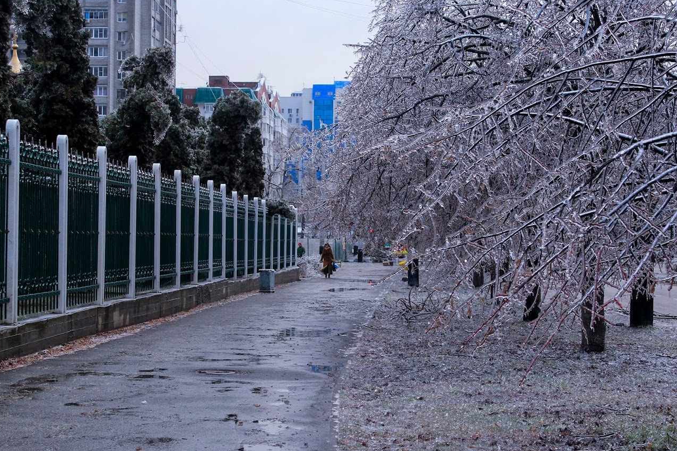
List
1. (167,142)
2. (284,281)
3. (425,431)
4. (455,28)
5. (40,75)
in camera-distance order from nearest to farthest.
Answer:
(425,431)
(455,28)
(40,75)
(167,142)
(284,281)

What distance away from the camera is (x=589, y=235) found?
5.45m

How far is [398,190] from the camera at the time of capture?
15107mm

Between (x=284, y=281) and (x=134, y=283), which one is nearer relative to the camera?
(x=134, y=283)

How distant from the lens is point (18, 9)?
23.5m

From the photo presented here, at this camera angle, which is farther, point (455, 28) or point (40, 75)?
point (40, 75)

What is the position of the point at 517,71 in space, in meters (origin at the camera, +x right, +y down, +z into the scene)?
(1.87, -1.61, 9.95)

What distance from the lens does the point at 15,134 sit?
1114 centimetres

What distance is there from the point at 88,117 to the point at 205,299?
23.4 ft

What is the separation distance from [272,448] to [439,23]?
294 inches

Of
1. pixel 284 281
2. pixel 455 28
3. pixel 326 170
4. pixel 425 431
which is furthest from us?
pixel 284 281

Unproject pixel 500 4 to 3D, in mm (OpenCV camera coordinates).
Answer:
(2185, -2988, 12901)

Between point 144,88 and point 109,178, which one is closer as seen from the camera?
point 109,178

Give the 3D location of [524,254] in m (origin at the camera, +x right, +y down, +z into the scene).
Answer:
(1.08, 0.17, 5.51)

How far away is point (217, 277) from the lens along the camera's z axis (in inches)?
984

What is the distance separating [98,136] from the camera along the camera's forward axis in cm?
2759

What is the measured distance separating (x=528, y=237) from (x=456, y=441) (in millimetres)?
1735

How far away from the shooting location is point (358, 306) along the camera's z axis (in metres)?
23.8

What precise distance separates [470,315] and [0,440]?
352 centimetres

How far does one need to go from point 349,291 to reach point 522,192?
24.3 meters

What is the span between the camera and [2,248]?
36.0ft

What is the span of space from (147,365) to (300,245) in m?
52.9

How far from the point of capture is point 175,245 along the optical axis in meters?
20.1
